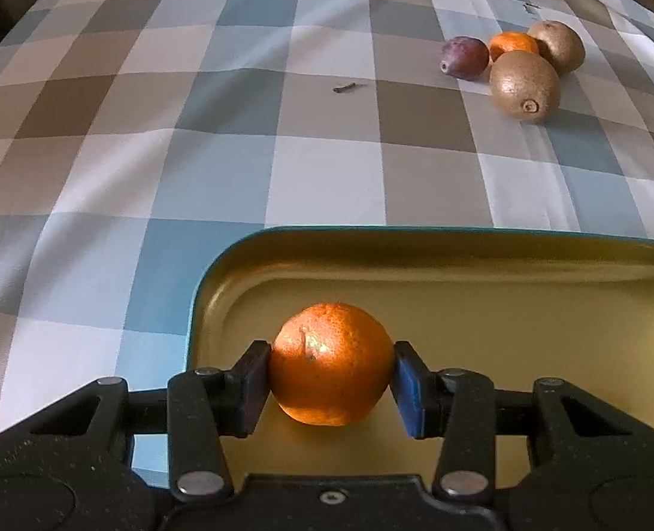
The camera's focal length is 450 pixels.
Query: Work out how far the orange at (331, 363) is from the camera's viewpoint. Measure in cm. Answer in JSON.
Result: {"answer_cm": 13.1}
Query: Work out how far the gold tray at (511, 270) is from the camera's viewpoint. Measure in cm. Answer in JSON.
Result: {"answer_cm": 22.3}
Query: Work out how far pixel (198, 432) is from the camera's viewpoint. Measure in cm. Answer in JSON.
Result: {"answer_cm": 7.6}
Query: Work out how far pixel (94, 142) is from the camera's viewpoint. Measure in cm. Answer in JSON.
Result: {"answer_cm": 25.3}
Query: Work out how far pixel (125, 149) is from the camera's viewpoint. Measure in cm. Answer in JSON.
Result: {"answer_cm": 25.1}
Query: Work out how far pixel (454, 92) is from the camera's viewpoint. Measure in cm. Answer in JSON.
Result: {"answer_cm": 30.1}
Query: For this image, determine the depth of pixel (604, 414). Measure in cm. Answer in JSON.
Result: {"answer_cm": 7.6}
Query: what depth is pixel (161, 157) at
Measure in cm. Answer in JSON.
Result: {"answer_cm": 25.0}
